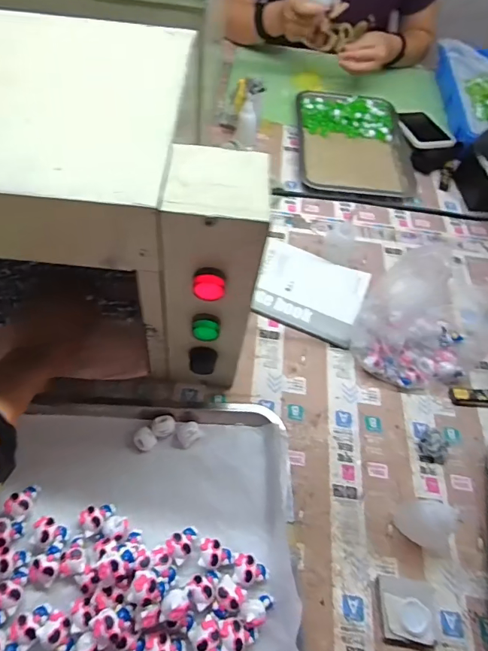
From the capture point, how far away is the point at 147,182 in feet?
0.991

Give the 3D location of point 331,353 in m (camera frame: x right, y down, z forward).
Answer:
(0.114, 0.036, 0.575)

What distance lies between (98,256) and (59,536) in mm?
275

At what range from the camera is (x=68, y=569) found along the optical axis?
0.390 meters

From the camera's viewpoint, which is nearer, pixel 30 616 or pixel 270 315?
pixel 30 616

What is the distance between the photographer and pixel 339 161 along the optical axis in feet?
2.674

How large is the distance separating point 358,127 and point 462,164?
205 millimetres

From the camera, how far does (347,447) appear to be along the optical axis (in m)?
0.510

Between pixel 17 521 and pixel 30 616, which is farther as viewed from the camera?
pixel 17 521

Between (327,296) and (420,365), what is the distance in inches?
5.99

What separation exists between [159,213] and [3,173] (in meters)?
0.118

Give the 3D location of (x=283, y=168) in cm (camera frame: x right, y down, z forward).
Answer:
(7.0, -28.7, 77.1)

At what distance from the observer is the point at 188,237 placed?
1.044ft

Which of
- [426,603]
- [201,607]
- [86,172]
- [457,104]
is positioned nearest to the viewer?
[86,172]

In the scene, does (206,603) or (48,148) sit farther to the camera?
(206,603)

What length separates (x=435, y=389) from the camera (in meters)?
0.558

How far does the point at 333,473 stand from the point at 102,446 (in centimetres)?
26.1

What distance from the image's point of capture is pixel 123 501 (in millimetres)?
453

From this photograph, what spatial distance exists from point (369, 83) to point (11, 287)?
97.1cm

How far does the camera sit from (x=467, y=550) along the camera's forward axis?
1.520 feet

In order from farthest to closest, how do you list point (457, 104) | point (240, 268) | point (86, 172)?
point (457, 104)
point (240, 268)
point (86, 172)

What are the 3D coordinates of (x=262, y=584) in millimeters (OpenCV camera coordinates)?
(17, 247, 417)

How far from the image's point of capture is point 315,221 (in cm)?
71.9
